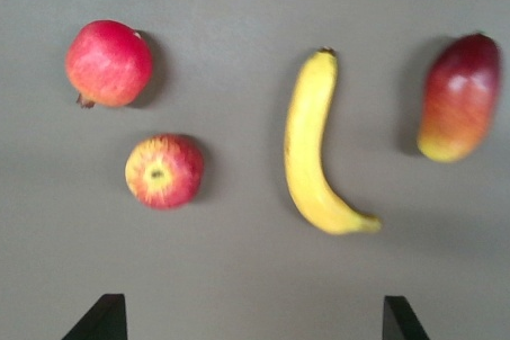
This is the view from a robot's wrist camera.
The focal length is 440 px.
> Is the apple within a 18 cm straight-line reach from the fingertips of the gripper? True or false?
False.
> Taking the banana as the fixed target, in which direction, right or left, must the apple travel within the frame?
right
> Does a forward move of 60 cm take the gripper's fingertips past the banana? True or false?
True.
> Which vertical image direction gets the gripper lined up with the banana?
up
